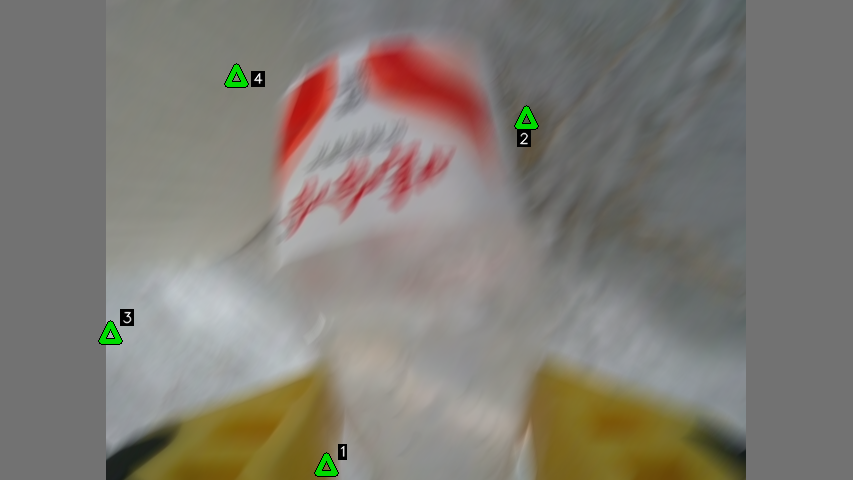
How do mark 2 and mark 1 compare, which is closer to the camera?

mark 1

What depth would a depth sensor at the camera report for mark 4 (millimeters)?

163

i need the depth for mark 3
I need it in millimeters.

290

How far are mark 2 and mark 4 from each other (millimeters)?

130

